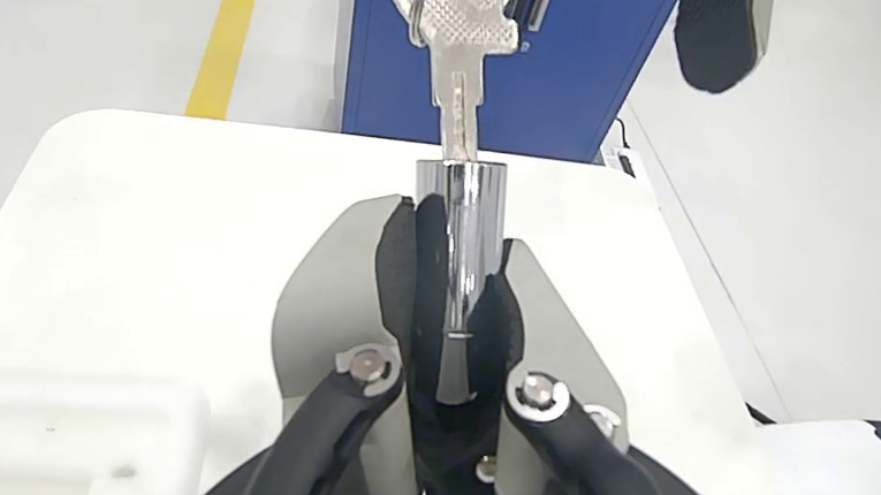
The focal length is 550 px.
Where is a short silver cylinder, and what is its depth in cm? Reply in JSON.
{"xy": [471, 187], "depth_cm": 10.8}
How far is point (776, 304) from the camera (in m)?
1.493
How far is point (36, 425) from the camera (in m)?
0.293
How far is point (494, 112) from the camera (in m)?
1.208
